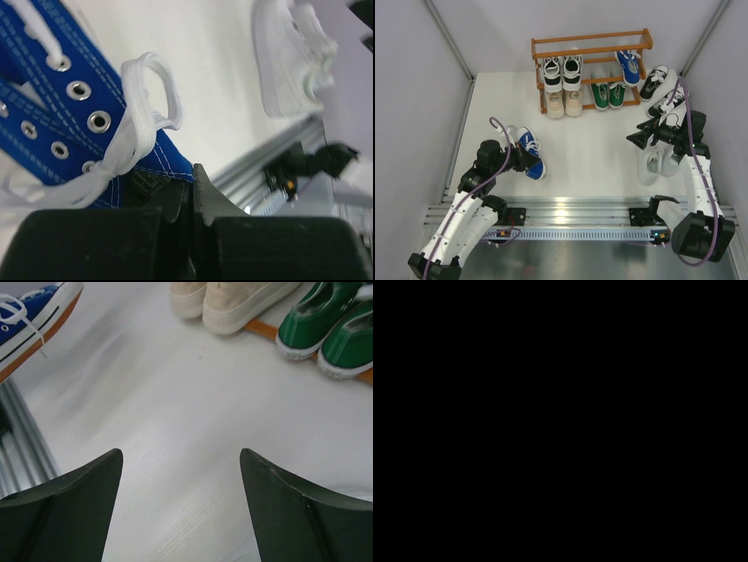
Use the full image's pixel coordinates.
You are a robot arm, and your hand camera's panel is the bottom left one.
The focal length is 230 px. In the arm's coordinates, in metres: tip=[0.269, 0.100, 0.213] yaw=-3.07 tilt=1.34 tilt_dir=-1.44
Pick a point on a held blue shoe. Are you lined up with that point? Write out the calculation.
Held blue shoe: pixel (35, 317)
Going straight down, the gripper lands at: (215, 499)
Error right in the image ~ -0.252 m
Error up in the image ~ 0.263 m
Image right, in the arm's axes = (cos(yaw), sin(yaw)) = (cos(-3.07), sin(-3.07)) = (-0.997, -0.072)
Image up, in the arm's axes = (-sin(yaw), cos(yaw)) = (0.072, -0.997)
Move = error right * image right + error up * image up = -0.252 * (-0.997, -0.072) + 0.263 * (0.072, -0.997) = (0.270, -0.244) m
New position = tip + move = (0.269, 0.100) + (0.270, -0.244) = (0.539, -0.144) m
Length of the move = sqrt(0.270**2 + (-0.244)**2) = 0.364 m
Lined up (within 0.02 m)? 0.364 >= 0.02, so no
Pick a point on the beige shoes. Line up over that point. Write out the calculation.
Beige shoes: pixel (233, 299)
Going straight down, the gripper lands at: (215, 499)
Error right in the image ~ 0.057 m
Error up in the image ~ 0.289 m
Image right, in the arm's axes = (cos(yaw), sin(yaw)) = (cos(-3.07), sin(-3.07)) = (-0.997, -0.072)
Image up, in the arm's axes = (-sin(yaw), cos(yaw)) = (0.072, -0.997)
Move = error right * image right + error up * image up = 0.057 * (-0.997, -0.072) + 0.289 * (0.072, -0.997) = (-0.036, -0.292) m
New position = tip + move = (0.269, 0.100) + (-0.036, -0.292) = (0.233, -0.192) m
Length of the move = sqrt((-0.036)**2 + (-0.292)**2) = 0.294 m
Lined up before moving (within 0.02 m)? 0.294 >= 0.02, so no
